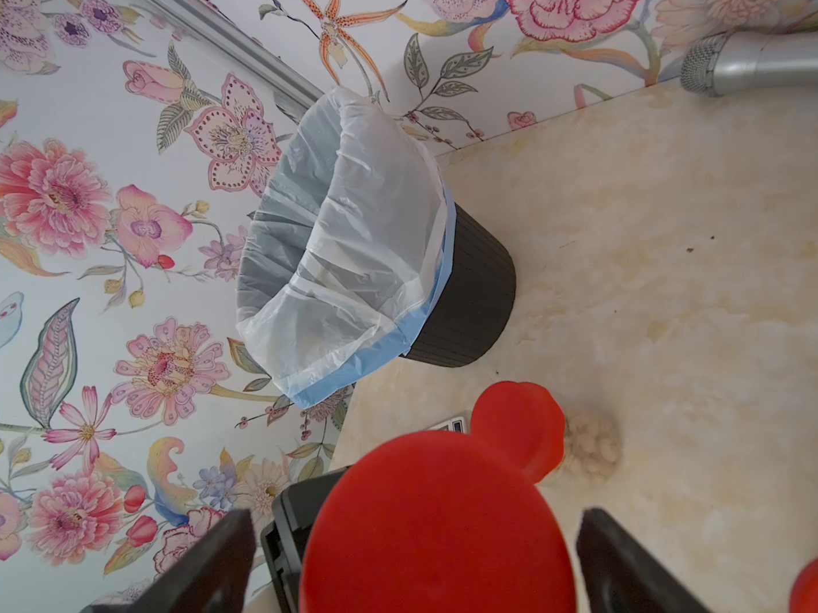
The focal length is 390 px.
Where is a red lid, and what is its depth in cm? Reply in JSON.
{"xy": [436, 580], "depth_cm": 8.5}
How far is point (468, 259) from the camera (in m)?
0.41
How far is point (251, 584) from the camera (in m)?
0.22
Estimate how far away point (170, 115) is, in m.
0.56
